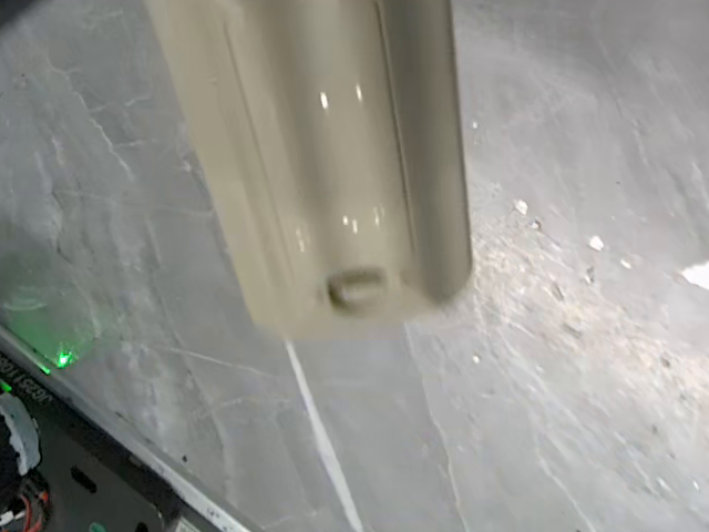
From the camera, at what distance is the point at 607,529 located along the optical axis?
0.869 ft

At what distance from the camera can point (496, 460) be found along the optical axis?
27.9 centimetres

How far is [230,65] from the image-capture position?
12.2cm

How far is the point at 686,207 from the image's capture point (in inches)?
8.61

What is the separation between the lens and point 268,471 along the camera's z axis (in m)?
0.335

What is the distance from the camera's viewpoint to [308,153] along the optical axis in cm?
13.2

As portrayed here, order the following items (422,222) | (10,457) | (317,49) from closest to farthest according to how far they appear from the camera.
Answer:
(317,49) → (422,222) → (10,457)

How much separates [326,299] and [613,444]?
14.7cm

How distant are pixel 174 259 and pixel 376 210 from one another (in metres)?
0.204

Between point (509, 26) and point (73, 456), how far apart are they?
0.268 meters

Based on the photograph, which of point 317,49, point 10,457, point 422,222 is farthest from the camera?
point 10,457

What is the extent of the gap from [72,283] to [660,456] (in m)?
0.258

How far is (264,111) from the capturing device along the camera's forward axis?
12.7cm

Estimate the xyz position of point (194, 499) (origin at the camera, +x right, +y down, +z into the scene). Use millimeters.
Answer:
(-65, 92, 361)

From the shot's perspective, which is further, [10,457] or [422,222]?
[10,457]

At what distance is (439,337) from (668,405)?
82mm

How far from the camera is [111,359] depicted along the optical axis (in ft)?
1.189

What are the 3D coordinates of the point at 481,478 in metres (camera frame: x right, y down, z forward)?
(0.050, 0.072, 0.285)

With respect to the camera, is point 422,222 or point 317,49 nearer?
point 317,49

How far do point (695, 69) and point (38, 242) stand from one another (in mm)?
290

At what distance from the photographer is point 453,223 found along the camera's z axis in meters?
0.150

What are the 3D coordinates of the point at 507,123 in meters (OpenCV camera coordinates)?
(0.052, -0.045, 0.239)
